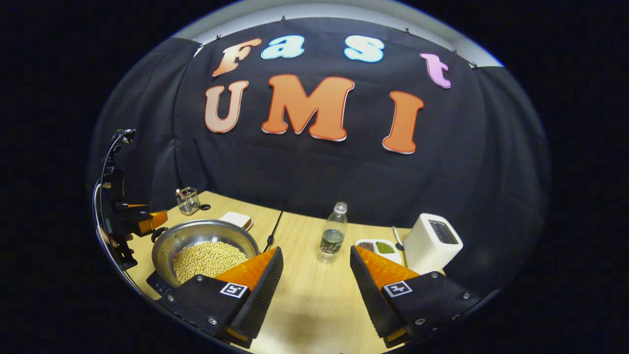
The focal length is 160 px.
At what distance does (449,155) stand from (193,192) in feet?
3.654

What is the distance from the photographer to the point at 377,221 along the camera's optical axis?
677 millimetres

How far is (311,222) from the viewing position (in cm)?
61.8

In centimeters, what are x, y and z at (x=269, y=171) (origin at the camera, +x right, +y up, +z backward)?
(-19.8, 4.7, -65.7)

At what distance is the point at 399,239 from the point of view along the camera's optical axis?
51.8 cm

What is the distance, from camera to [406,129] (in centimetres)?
50.6

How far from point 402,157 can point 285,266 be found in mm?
596

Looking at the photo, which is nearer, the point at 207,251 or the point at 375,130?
the point at 207,251

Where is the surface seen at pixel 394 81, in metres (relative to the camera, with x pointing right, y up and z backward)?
(0.311, 0.440, -0.440)

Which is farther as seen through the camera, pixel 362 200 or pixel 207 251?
pixel 362 200

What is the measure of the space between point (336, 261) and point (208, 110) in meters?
0.907

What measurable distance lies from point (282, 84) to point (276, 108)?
11.7 cm

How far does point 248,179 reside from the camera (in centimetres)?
69.1

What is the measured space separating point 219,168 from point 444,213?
1216 mm

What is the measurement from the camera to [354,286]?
0.309m

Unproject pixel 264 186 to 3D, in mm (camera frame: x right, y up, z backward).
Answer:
(-234, -27, -690)

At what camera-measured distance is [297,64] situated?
46.6cm

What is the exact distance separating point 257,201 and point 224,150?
331 millimetres

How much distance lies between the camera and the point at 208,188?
767 millimetres

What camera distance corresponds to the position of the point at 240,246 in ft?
1.181
